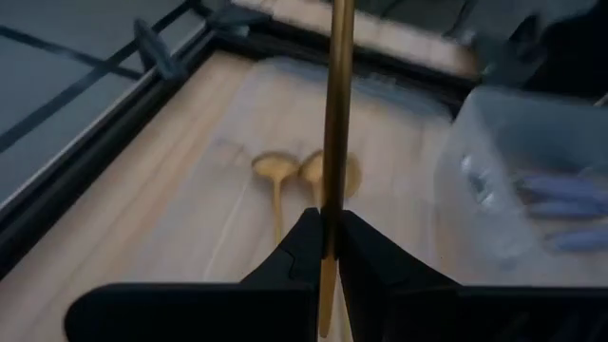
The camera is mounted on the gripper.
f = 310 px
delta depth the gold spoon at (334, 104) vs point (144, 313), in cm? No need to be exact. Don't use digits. Five centimetres
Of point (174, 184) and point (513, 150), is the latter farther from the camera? Yes
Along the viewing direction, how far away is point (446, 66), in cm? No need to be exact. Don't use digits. Forty centimetres
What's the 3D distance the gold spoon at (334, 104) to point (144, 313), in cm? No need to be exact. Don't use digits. Seven centimetres
